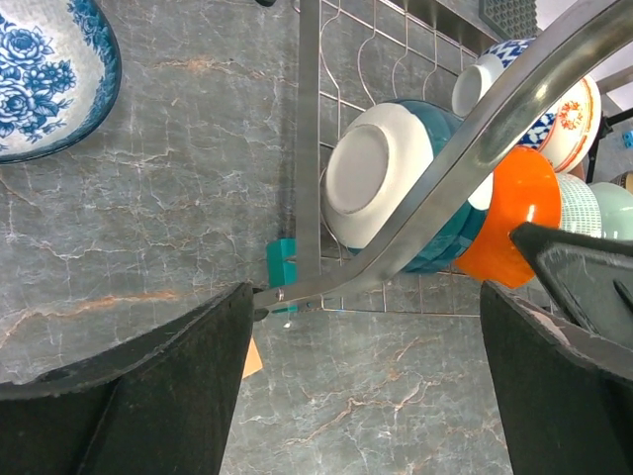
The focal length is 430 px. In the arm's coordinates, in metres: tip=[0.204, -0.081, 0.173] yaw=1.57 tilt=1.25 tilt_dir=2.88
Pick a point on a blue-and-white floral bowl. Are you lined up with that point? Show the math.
Blue-and-white floral bowl: at (33, 64)
Spot straight below the gripper: (208, 326)
Gap right in the image: about -0.115 m
Gap up in the image: about 0.135 m
Image right, in the arm's axes = (cos(yaw), sin(yaw)) = (cos(1.57), sin(1.57)) = (0.001, 1.000)
Image up, in the arm's axes = (-sin(yaw), cos(yaw)) = (-1.000, 0.001)
Move = gap right * image right + gap up * image up = -0.115 * (0.001, 1.000) + 0.135 * (-1.000, 0.001) = (-0.135, -0.115) m
New position = tip + move = (0.204, -0.081) + (-0.135, -0.115) = (0.069, -0.196) m
Length of the move = sqrt((-0.135)^2 + (-0.115)^2) = 0.177 m
Lined up (within 0.02 m)? 0.177 >= 0.02, so no
